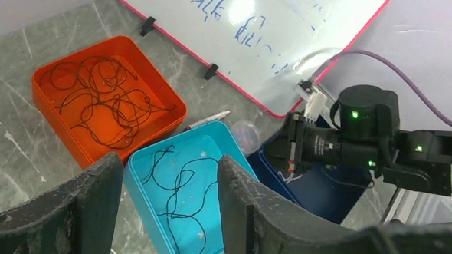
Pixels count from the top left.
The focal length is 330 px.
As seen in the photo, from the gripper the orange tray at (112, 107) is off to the left.
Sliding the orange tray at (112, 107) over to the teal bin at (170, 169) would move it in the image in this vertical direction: down.
